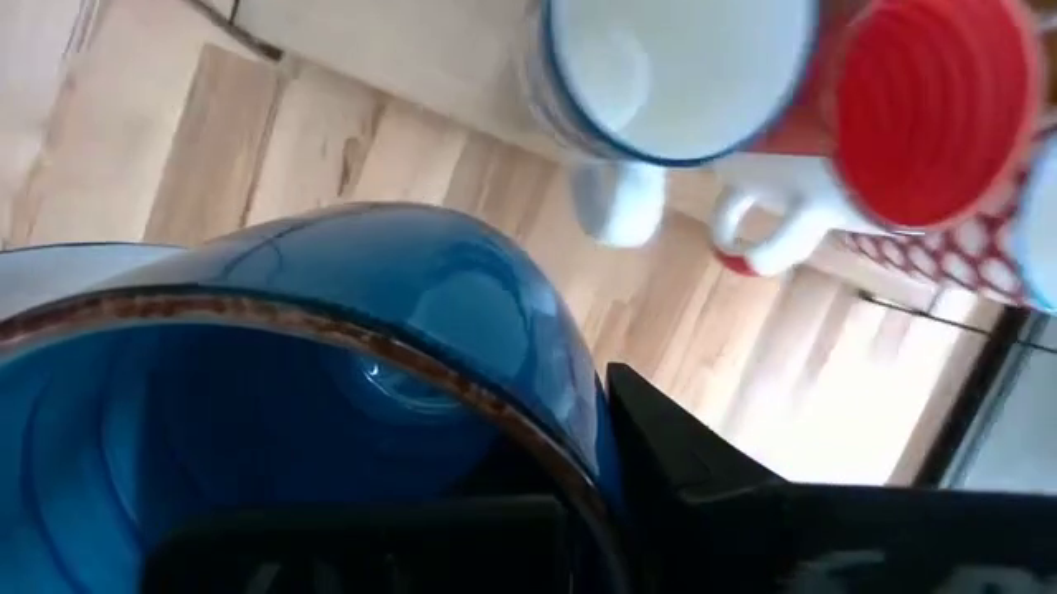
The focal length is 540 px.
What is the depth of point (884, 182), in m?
0.186
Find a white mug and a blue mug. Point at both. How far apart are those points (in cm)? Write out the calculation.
White mug: pixel (786, 183), depth ~ 19.8 cm
Blue mug: pixel (210, 413), depth ~ 12.4 cm
Gap across the image ~ 18.2 cm
Depth gap = 19.8 - 12.4 = 7.4 cm
Distance = sqrt(gap across the image**2 + depth gap**2) = sqrt(18.2**2 + 7.4**2) = 19.6 cm
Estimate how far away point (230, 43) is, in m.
0.260
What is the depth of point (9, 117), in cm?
24.7
